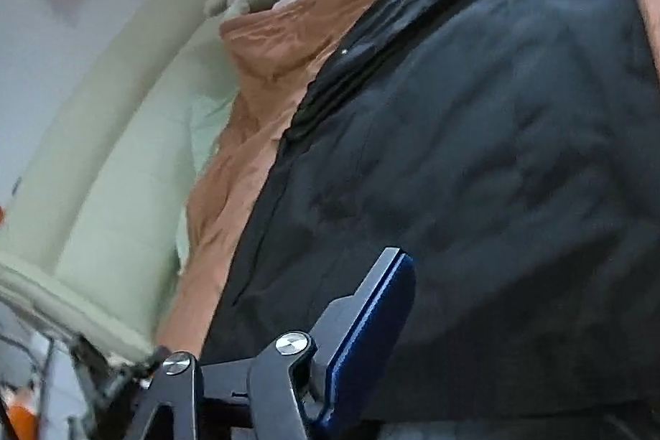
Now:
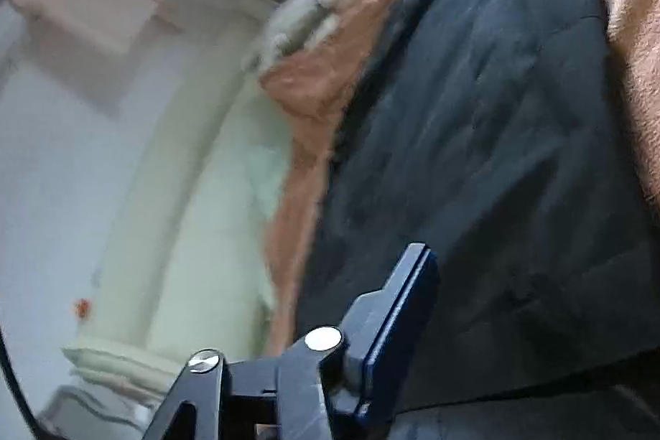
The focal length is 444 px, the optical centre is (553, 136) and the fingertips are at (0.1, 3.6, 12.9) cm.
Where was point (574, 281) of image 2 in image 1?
[626, 334]
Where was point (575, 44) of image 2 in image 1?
[641, 139]
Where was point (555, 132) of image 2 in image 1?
[621, 212]
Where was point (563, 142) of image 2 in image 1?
[629, 223]
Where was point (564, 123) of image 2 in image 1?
[628, 206]
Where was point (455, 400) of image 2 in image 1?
[476, 417]
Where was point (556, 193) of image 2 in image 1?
[618, 262]
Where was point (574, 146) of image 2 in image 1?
[638, 228]
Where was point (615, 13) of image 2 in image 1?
out of view
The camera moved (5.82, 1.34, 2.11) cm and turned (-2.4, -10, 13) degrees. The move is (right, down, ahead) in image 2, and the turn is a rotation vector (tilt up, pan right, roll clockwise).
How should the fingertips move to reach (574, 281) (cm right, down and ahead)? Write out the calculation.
Match in image 1: (626, 334)
Lens distortion: noticeable, but triangulation still works here
Corrected for the turn = (626, 334) rotated by (2.4, 10, -13) degrees = (749, 291)
Shift in x = 749 - 574 = 175 px
Pixels from centre = 749 - 553 = 196 px
Depth = (focal length * move right - pixels from centre * move ahead) / shift = (444 * 5.82 - 196 * 2.11) / 175 = (2584.08 - 413.56) / 175 = 2170.52 / 175 = 12.4 cm
Right of the camera ~ 0.6 cm
Down from the camera ~ 4.2 cm
Offset = (right, down, depth) - fingertips = (0.6, 4.2, 12.4) - (0.1, 3.6, 12.9) = (0.5, 0.6, -0.5) cm
Between the fingers? yes
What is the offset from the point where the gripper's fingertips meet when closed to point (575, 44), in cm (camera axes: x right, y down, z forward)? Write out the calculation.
Match in image 1: (641, 139)
Lens distortion: small
Corrected for the turn = (641, 139) rotated by (2.4, 10, -13) degrees = (721, 90)
Shift in x = 721 - 575 = 146 px
Pixels from centre = 721 - 553 = 168 px
Depth = (focal length * move right - pixels from centre * move ahead) / shift = (444 * 5.82 - 168 * 2.11) / 146 = (2584.08 - 354.48) / 146 = 2229.6 / 146 = 15.3 cm
Right of the camera = (x - centre x) * depth / focal length = (575 - 553) * 15.3 / 444 = 0.8 cm
Down from the camera = (y - centre y) * depth / focal length = (44 - 136) * 15.3 / 444 = -3.2 cm
Offset = (right, down, depth) - fingertips = (0.8, -3.2, 15.3) - (0.1, 3.6, 12.9) = (0.7, -6.8, 2.4) cm
Between the fingers? no
